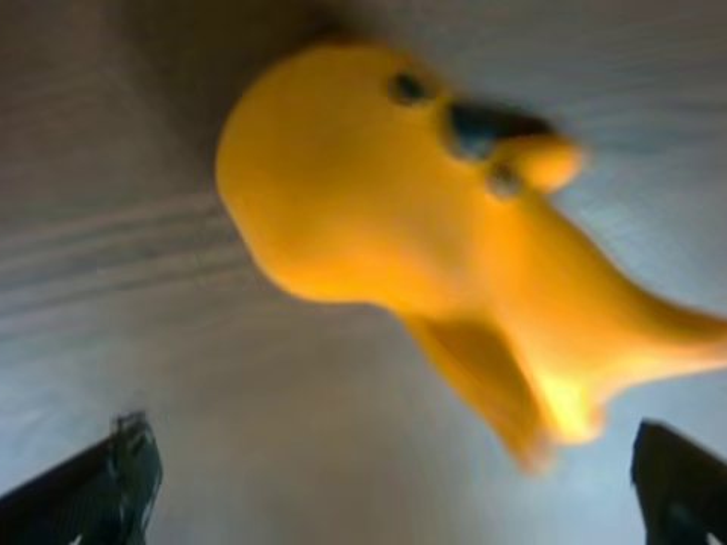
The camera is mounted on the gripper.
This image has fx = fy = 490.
Judging by depth only, is the point at column 670, row 247 nearer to the viewer than the point at column 149, row 161? no
Has the point at column 382, row 442 got more than 500 mm of space between it and the camera? no
what is distance of the point at column 426, row 374 to the camera
Measure in mm. 208 mm
Does the point at column 421, row 174 sit beyond the 62 mm mark from the camera? yes
What is the depth value of the point at column 306, row 214, in mm? 113 mm
